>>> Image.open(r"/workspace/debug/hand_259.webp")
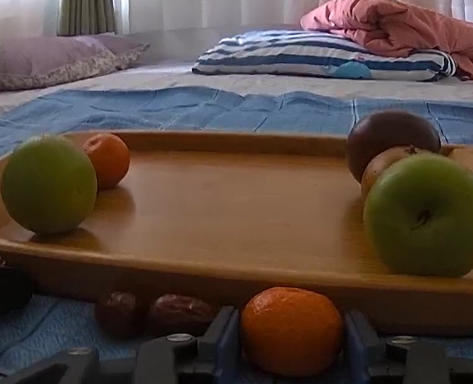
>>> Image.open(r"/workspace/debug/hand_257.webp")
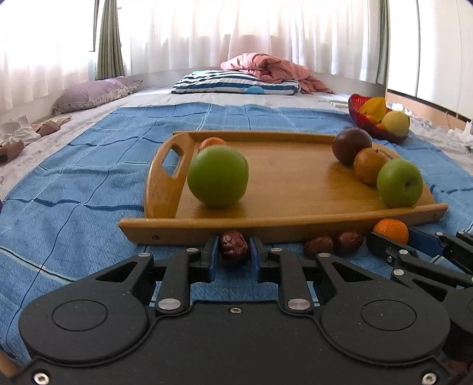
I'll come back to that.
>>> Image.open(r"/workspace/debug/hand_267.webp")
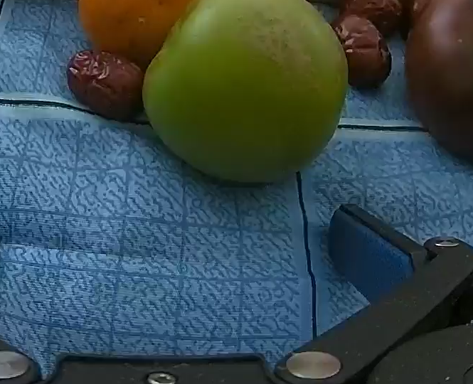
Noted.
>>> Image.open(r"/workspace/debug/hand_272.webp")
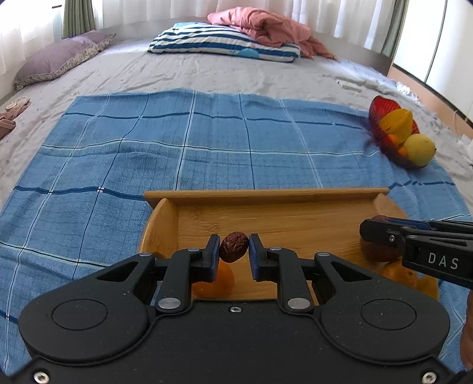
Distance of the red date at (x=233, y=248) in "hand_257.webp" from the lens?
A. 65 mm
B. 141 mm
B.
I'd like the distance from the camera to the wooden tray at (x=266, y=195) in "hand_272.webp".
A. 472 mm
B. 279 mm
B.
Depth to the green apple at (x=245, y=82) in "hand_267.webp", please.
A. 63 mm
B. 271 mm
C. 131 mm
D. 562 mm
C.
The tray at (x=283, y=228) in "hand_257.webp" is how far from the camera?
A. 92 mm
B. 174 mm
B.
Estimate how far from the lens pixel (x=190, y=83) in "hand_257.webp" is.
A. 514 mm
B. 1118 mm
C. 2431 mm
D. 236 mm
B.
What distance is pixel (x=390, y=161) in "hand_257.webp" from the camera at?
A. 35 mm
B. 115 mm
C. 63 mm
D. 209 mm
D.
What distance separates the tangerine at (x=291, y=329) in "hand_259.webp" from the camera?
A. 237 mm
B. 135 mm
B.
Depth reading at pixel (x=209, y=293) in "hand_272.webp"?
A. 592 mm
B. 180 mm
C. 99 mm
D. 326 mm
B.
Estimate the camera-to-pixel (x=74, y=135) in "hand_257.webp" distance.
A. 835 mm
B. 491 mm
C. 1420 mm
B.
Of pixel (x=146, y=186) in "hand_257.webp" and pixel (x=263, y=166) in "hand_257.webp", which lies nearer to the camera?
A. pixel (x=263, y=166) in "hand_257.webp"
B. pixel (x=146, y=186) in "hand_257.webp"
B.
